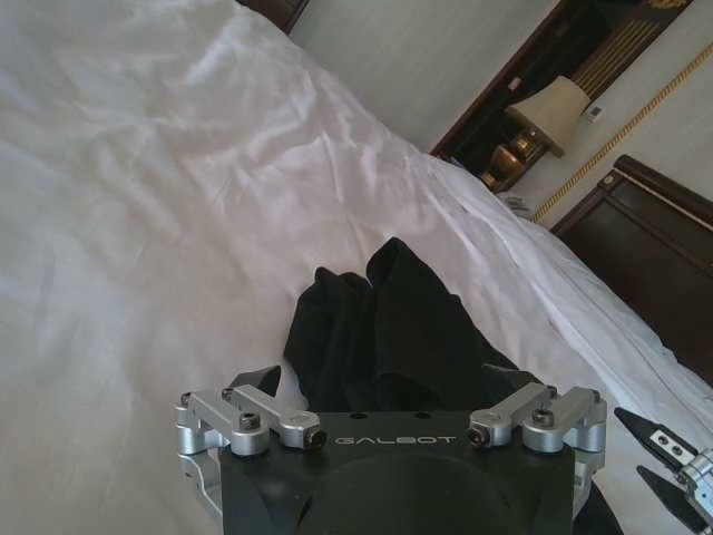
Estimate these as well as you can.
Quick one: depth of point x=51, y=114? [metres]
0.29 m.
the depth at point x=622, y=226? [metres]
2.11 m.
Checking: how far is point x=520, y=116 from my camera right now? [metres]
2.52 m.
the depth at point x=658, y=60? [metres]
2.39 m.
